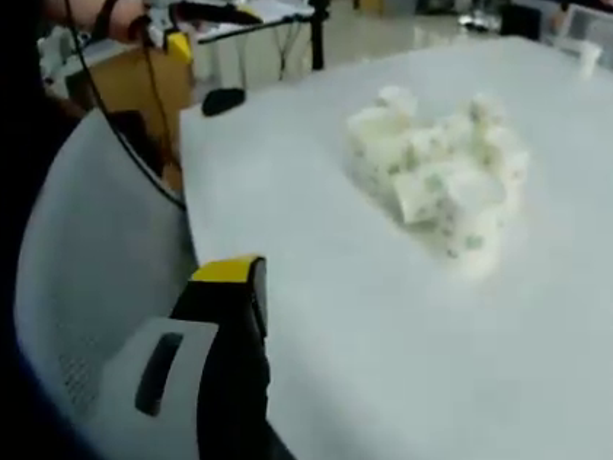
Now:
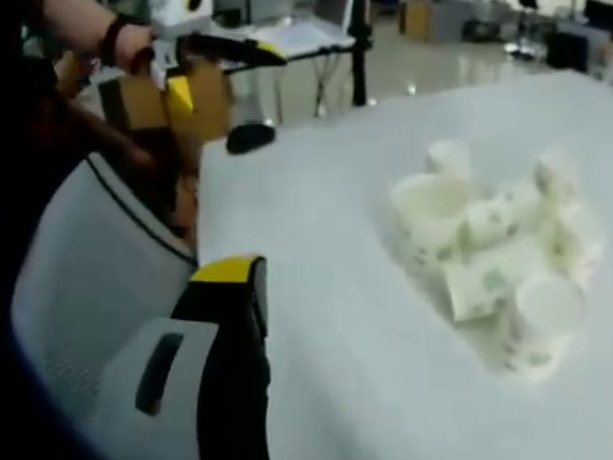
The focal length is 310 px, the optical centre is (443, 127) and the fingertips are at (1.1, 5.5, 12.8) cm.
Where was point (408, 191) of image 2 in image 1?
[362, 122]
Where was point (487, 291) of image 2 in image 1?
[429, 194]
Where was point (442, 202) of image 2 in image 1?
[390, 129]
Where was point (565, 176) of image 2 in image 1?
[495, 111]
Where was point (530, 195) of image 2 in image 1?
[465, 125]
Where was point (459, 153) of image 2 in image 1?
[406, 98]
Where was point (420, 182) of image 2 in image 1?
[372, 115]
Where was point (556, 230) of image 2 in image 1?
[485, 147]
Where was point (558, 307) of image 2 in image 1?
[483, 194]
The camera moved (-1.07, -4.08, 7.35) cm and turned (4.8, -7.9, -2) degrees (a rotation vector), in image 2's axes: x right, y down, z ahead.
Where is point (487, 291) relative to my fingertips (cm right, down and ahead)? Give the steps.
Same point in image 1: (429, 194)
Lens distortion: too large to triangulate
Depth ≈ 21.8 cm
Right of the camera ≈ 3.4 cm
Down from the camera ≈ 13.0 cm
From the fingertips = (right, down, depth) - fingertips = (3.4, 13.0, 21.8) - (1.1, 5.5, 12.8) = (2.3, 7.5, 9.0) cm
Between the fingers? no
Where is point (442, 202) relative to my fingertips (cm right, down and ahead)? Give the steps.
Same point in image 1: (390, 129)
Lens distortion: small
With the camera's turn undone = (390, 129) rotated by (-4.8, 7.9, 2) degrees = (433, 154)
Shift in y = 154 - 202 = -48 px
Pixels from centre = 154 - 127 = 27 px
Depth = (focal length × move down - pixels from centre × move ahead) / shift = (310 × (-4.08) - 27 × 7.35) / (-48) = (-1264.8 - 198.45) / (-48) = -1463.25 / (-48) = 30.5 cm
Right of the camera = (x - centre x) × depth / focal length = (442 - 443) × 30.5 / 310 = -0.1 cm
Down from the camera = (y - centre y) × depth / focal length = (202 - 127) × 30.5 / 310 = 7.4 cm
From the fingertips = (right, down, depth) - fingertips = (-0.1, 7.4, 30.5) - (1.1, 5.5, 12.8) = (-1.2, 1.9, 17.7) cm
Between the fingers? no
